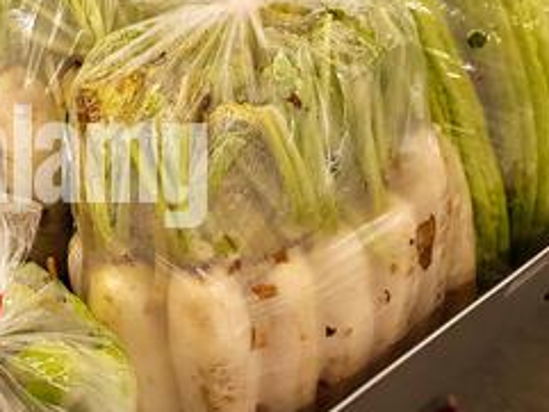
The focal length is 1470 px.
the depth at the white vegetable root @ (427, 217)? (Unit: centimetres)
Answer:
130 cm
